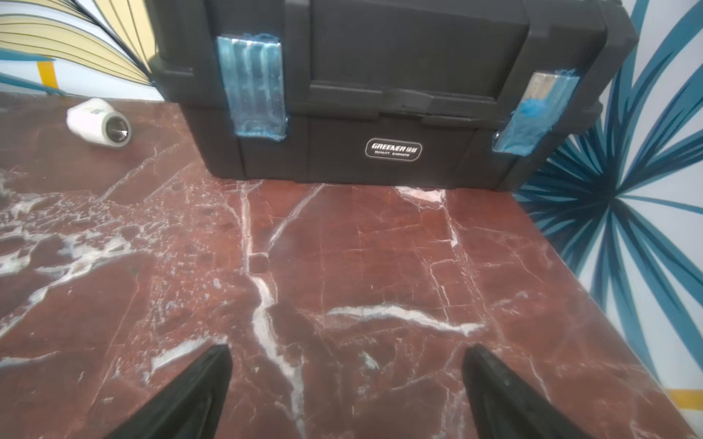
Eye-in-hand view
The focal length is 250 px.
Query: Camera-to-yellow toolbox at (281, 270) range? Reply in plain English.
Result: There isn't a yellow toolbox in this view.
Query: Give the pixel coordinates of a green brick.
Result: I don't see a green brick.
Query: Give the pixel coordinates of the toolbox.
Result: (380, 94)
